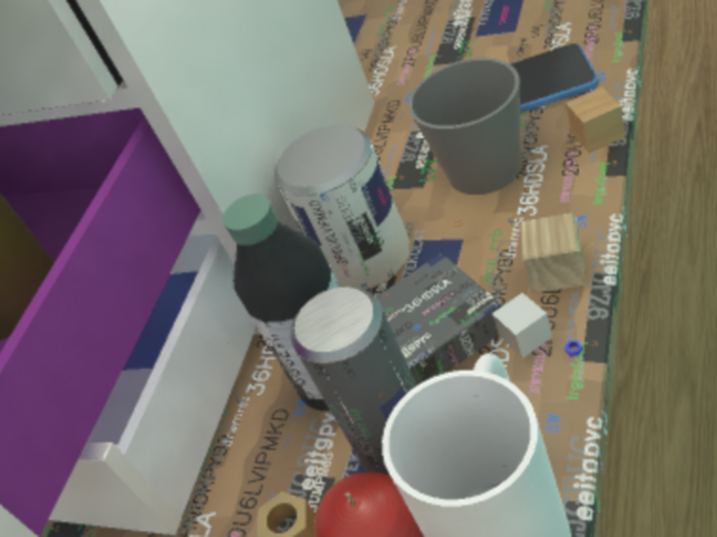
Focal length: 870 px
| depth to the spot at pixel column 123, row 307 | 51.4 cm. |
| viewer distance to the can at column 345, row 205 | 60.8 cm. |
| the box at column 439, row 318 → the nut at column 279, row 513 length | 16.6 cm. |
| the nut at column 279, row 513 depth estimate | 54.9 cm. |
